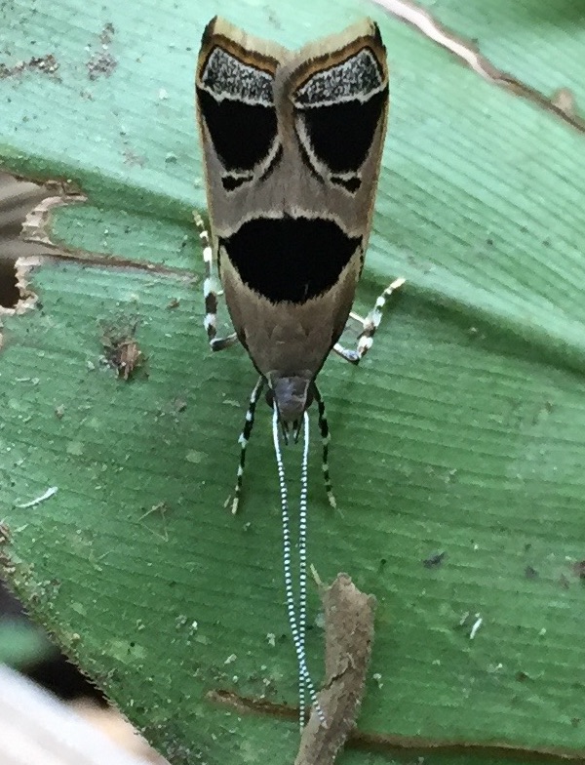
- real length of the moth at x=289, y=231 (cm): 2
